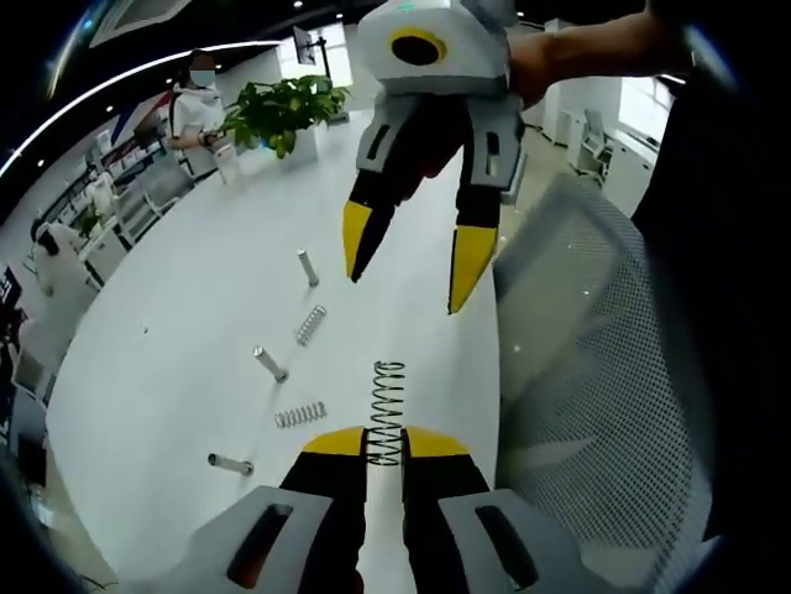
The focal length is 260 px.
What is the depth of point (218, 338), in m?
0.312
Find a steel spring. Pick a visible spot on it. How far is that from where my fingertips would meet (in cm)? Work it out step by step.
Where the fingertips would meet: at (396, 431), depth ~ 11.6 cm
Steel spring: at (314, 318), depth ~ 30.9 cm
Ahead = object depth - fingertip depth = 30.9 - 11.6 = 19.3 cm
Right of the fingertips ~ -9.4 cm
Down from the fingertips ~ -4.6 cm
Total distance = sqrt(ahead**2 + right**2 + down**2) = sqrt(19.3**2 + (-9.4)**2 + (-4.6)**2) = 22.0 cm
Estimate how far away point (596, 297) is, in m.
0.207
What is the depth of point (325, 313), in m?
0.320
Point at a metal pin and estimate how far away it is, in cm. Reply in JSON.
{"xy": [260, 353], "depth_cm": 22.4}
